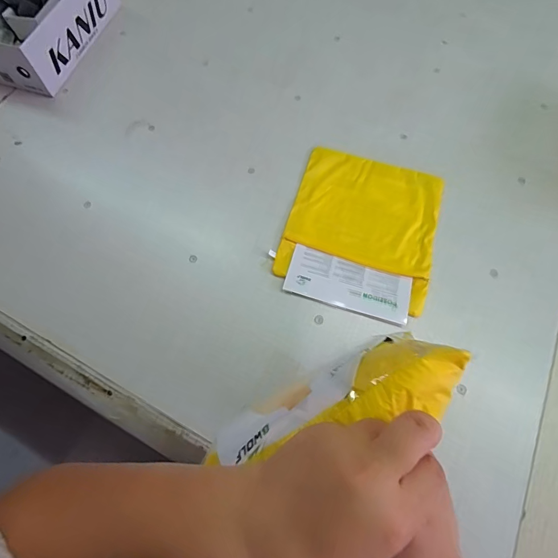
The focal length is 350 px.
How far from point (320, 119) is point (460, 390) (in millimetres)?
590

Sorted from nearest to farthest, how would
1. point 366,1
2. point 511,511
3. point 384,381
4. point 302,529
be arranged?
point 302,529 → point 384,381 → point 511,511 → point 366,1

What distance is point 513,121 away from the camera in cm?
74.6

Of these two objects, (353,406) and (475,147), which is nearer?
(353,406)

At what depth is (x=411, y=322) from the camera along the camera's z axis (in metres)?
0.583

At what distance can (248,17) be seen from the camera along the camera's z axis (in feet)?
2.853

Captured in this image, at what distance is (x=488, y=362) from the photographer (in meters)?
0.568

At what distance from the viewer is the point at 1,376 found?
5.216 ft

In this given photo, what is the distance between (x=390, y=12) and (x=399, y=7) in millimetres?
40

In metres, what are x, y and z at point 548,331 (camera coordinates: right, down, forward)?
(0.435, 0.083, 0.590)

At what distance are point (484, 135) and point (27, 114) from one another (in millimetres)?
1002

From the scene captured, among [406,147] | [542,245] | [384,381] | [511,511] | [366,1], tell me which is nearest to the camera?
[384,381]

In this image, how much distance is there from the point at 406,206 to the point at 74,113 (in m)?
0.743

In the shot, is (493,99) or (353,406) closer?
(353,406)

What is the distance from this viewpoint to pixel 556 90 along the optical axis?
76.9 centimetres

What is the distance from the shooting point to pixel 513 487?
51.4 cm

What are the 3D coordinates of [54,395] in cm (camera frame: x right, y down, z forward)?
(-113.9, 58.4, 172.7)

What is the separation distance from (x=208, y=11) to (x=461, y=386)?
1050 mm

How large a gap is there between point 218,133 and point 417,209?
441 mm

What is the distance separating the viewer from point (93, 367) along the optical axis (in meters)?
0.557

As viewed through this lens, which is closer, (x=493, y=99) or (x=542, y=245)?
(x=542, y=245)

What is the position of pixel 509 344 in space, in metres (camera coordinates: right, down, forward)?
(0.367, 0.102, 0.579)

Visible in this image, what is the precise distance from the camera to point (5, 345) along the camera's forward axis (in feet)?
1.867
